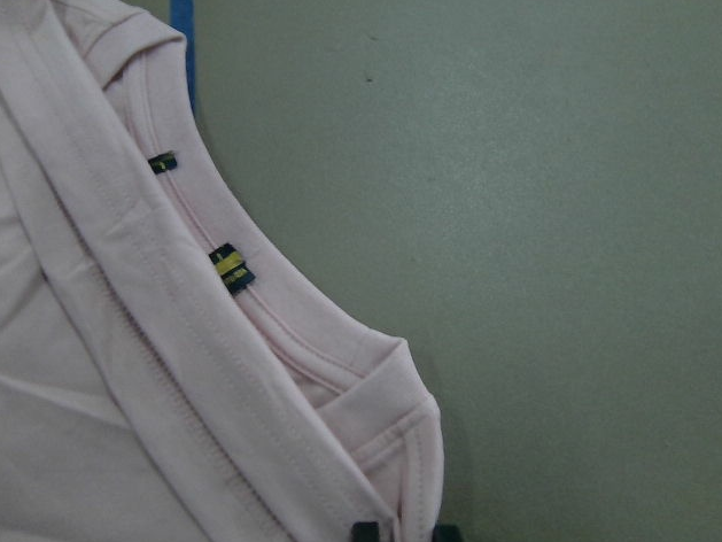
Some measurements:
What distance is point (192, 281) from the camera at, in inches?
6.8 inches
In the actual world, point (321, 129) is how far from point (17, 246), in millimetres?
116 millimetres
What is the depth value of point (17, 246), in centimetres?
18.3 centimetres
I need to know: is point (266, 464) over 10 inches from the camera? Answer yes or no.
no
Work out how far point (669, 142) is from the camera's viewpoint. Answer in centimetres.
20.2 centimetres
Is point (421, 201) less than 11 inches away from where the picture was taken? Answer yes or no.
yes
